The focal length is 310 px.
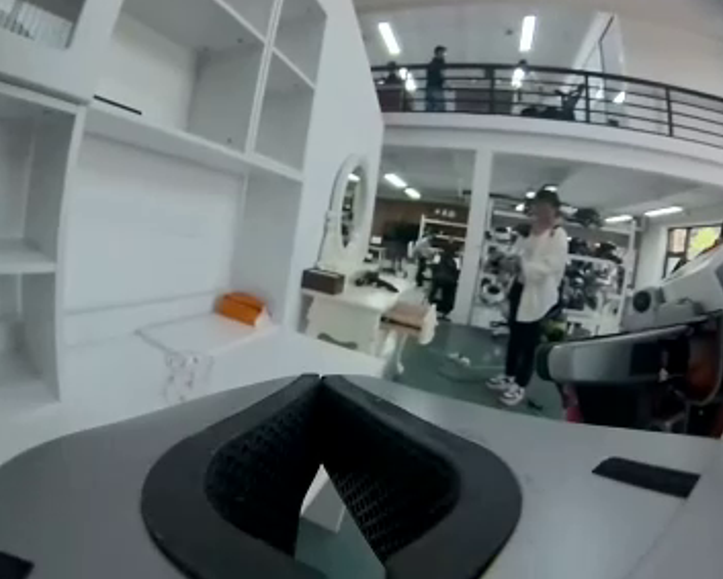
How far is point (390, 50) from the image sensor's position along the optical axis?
3829 mm

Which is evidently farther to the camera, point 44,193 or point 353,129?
point 353,129

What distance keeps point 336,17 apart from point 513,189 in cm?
395.5

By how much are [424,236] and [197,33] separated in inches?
161.00

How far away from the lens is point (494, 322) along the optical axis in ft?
13.053

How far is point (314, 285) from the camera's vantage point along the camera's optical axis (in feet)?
5.292

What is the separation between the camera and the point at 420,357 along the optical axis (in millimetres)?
2975

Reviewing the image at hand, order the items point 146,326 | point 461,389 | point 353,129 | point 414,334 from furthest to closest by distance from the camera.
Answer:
point 461,389 > point 353,129 > point 414,334 > point 146,326

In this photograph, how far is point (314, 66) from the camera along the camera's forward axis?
33.79 inches

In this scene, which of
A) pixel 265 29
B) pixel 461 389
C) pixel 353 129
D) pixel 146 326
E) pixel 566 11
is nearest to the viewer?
pixel 265 29

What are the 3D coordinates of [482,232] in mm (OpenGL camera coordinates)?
(1542, 687, -3830)

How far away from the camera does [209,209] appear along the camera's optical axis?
898 millimetres

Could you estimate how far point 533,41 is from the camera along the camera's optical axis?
3.372 metres

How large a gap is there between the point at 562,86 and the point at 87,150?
5.118 m

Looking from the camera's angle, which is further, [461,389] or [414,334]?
[461,389]

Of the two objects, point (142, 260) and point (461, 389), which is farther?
point (461, 389)

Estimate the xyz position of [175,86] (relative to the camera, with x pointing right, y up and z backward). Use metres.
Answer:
(-0.503, 0.543, -0.628)

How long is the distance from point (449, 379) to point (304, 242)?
5.772ft

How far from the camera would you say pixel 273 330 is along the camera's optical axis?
1001mm

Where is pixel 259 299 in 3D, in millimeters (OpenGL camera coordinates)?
(-349, -42, -1036)

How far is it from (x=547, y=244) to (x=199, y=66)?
2.299 meters

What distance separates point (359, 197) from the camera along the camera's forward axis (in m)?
2.217

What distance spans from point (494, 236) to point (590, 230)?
4.320ft
